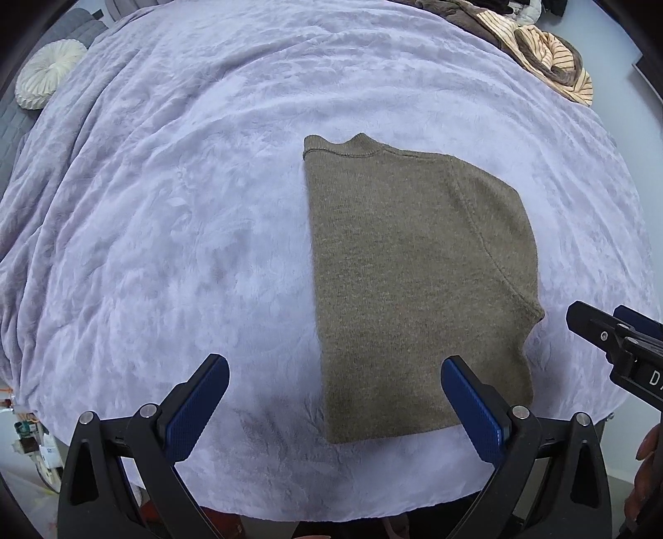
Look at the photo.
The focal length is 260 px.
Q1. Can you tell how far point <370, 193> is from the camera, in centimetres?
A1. Maybe 22.6 cm.

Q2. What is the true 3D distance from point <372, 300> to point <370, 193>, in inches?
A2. Somewhere around 3.9 in.

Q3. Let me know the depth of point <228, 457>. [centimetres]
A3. About 20.5 cm from the camera.

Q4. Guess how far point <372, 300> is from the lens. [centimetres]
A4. About 19.9 cm.

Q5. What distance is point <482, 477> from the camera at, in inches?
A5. About 7.5 in from the camera.

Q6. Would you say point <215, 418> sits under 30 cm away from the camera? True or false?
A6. true

